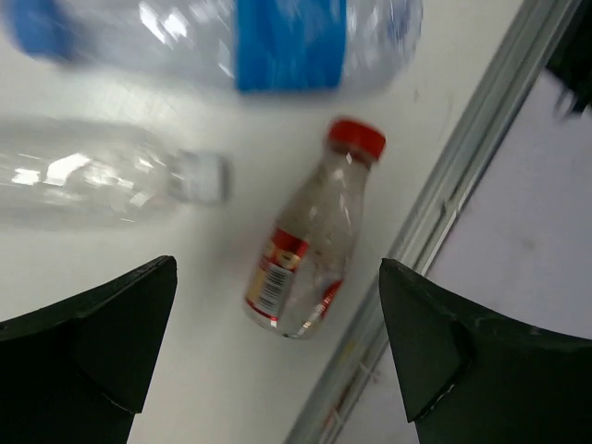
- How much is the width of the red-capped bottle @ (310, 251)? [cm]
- About 5.7cm.
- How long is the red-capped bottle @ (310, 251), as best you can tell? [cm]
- Best guess, 14.9cm.
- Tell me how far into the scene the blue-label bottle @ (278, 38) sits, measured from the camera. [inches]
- Depth: 8.0in.
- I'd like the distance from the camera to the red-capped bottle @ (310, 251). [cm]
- I'd estimate 23.7cm.
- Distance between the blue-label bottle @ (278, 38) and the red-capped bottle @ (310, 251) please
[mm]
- Around 128mm.
